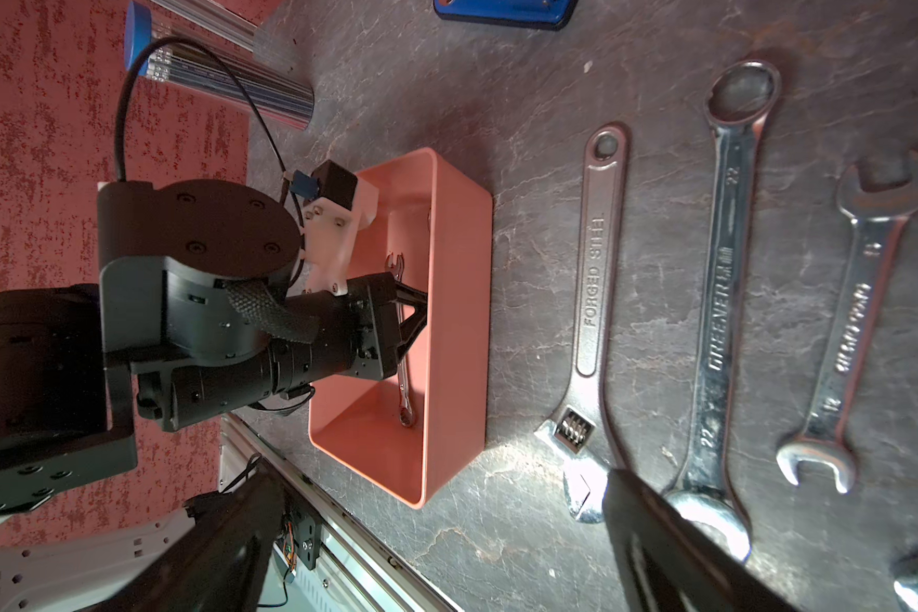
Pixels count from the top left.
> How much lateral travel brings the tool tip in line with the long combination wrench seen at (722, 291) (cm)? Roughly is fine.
right by 16 cm
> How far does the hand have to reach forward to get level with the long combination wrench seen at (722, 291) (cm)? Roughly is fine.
12 cm
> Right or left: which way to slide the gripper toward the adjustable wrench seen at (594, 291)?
right
